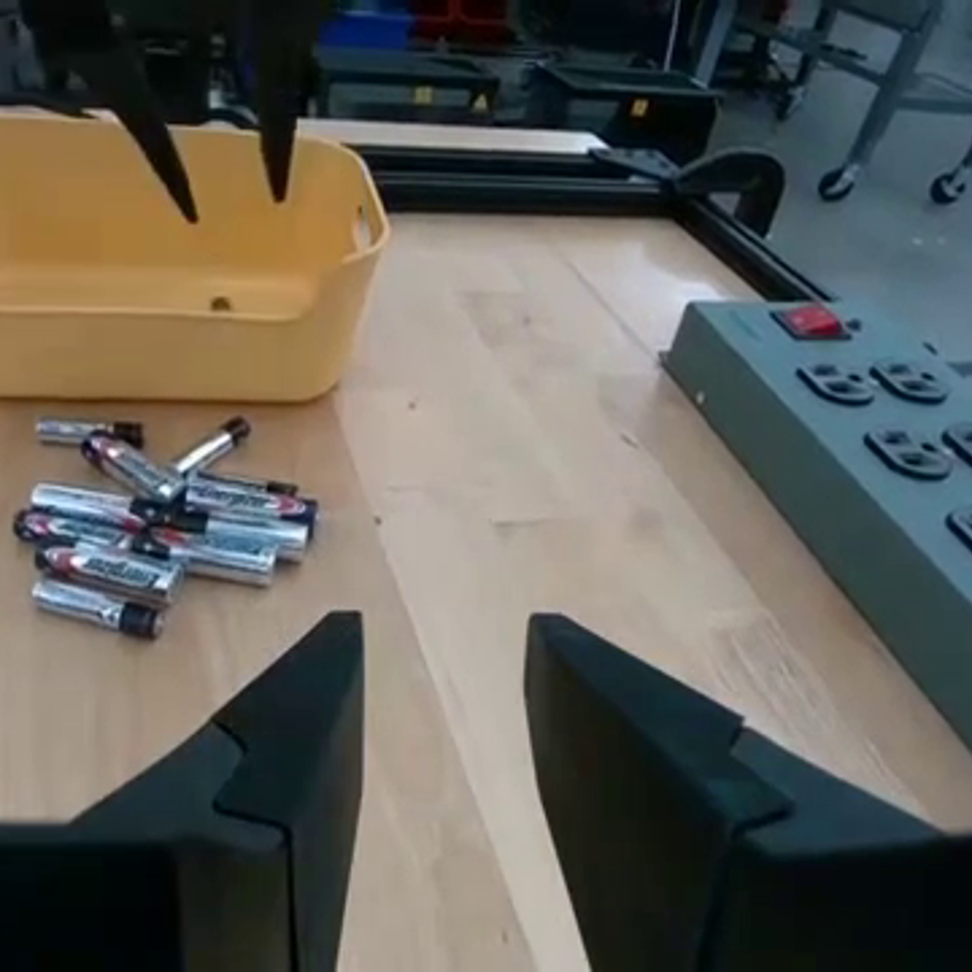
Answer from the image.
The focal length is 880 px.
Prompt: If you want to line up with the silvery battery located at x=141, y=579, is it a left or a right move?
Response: left

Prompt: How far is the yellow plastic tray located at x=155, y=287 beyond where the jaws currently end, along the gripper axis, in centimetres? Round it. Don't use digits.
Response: thirty-seven centimetres

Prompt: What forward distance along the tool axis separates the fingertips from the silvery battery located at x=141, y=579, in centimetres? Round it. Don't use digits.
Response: seventeen centimetres

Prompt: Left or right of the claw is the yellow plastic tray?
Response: left

